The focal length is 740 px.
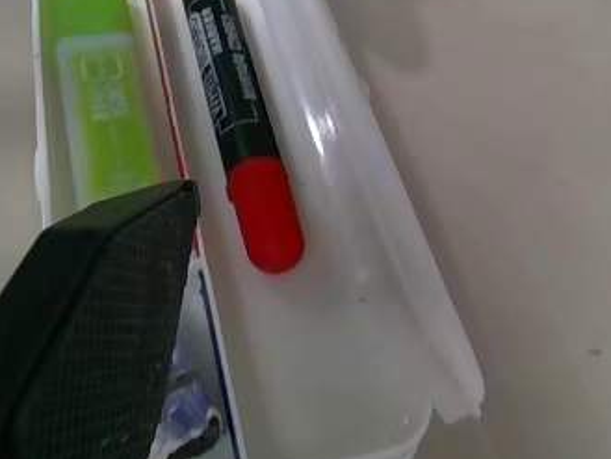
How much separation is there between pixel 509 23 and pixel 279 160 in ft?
0.434

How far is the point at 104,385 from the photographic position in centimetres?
7.4

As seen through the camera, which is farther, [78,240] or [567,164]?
[567,164]

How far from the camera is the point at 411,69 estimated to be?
0.268 metres

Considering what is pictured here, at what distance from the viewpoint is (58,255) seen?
0.075 meters

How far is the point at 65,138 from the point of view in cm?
22.9

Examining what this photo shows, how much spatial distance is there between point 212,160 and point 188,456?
9.3cm

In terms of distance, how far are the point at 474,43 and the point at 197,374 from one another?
6.64 inches

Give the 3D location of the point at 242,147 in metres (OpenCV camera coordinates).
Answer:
(-0.018, -0.025, 0.221)

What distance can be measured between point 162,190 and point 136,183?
4.65 inches

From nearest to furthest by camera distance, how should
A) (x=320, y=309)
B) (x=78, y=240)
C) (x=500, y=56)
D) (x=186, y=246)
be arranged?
(x=78, y=240) < (x=186, y=246) < (x=320, y=309) < (x=500, y=56)

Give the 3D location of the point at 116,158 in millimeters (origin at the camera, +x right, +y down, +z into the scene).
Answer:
(-54, -21, 216)

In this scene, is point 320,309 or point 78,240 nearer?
point 78,240

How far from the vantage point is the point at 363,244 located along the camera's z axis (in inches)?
8.82

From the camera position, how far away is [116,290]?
7.7cm

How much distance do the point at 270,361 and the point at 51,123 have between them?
0.099 meters

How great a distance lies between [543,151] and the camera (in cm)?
25.0

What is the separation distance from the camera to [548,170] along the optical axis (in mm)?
245

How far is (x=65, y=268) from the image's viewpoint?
0.239ft

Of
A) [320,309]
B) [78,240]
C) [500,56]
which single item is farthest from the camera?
[500,56]

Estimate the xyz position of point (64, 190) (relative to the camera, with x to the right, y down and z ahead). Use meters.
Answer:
(-0.070, -0.012, 0.223)

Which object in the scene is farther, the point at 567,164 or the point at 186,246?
the point at 567,164

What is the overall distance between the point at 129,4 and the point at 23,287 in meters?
0.213
